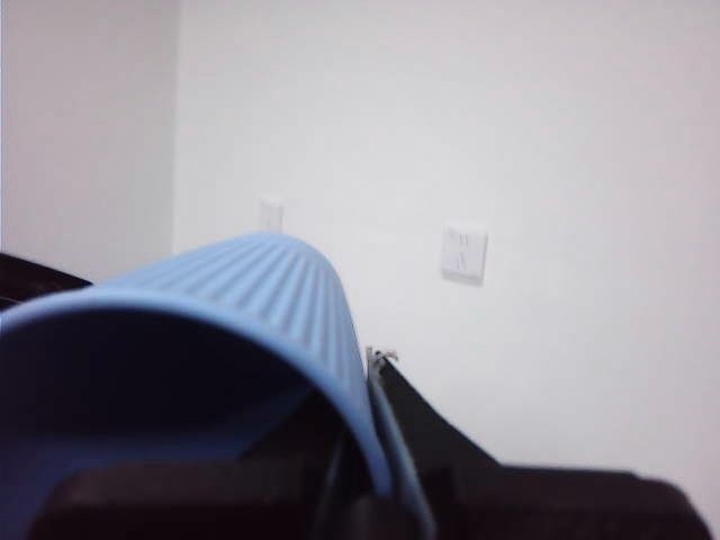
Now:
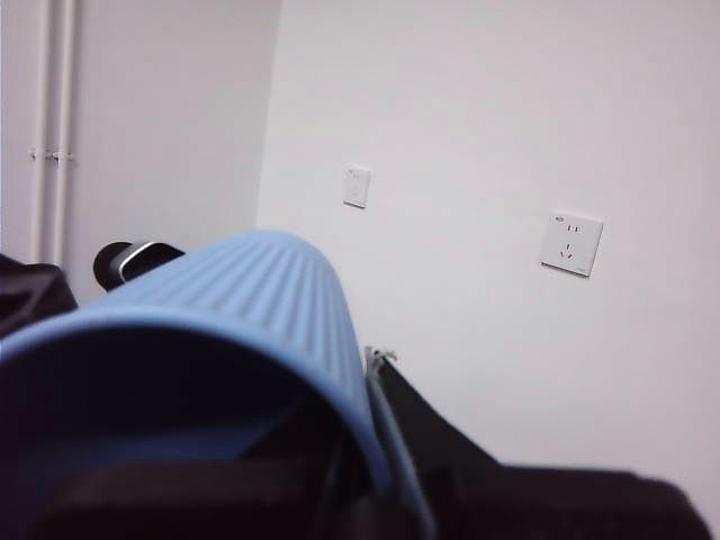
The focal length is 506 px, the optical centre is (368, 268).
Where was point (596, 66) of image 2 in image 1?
[467, 95]
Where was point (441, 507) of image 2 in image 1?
on the gripper
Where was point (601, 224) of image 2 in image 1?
[486, 232]
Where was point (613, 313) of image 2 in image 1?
[505, 310]
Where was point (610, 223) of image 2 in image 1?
[493, 230]
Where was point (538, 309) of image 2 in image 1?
[443, 314]
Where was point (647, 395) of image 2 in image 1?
[541, 379]
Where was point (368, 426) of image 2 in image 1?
on the gripper
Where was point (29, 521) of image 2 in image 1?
on the gripper
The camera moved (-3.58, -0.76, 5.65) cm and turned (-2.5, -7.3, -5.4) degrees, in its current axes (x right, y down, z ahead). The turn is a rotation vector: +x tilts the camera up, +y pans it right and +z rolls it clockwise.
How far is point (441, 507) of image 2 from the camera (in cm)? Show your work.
In image 1: it moves with the camera, so can't triangulate
Depth by eye ≈ 6.2 cm
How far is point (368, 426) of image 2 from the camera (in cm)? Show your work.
In image 1: it moves with the camera, so can't triangulate
Depth by eye ≈ 8.7 cm
